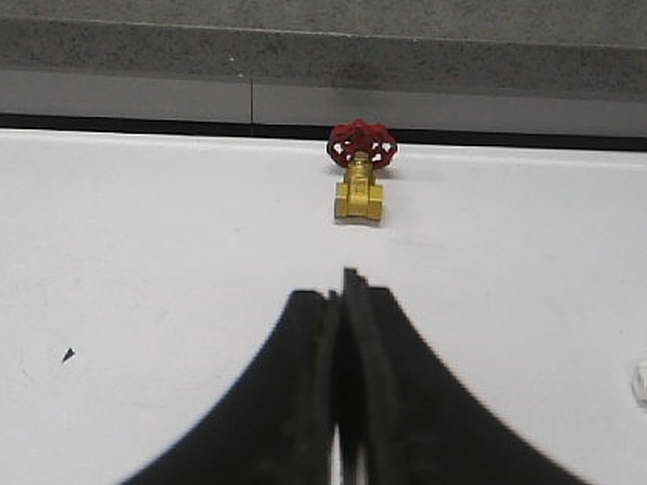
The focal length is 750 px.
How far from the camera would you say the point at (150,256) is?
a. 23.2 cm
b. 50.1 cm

b.

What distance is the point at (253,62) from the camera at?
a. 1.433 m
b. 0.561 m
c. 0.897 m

b.

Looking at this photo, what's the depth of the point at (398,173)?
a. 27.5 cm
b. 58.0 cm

b.

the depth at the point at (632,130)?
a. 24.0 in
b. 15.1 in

a.

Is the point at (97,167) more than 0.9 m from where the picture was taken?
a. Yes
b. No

b.

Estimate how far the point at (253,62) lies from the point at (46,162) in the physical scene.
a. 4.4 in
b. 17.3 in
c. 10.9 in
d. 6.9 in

d.

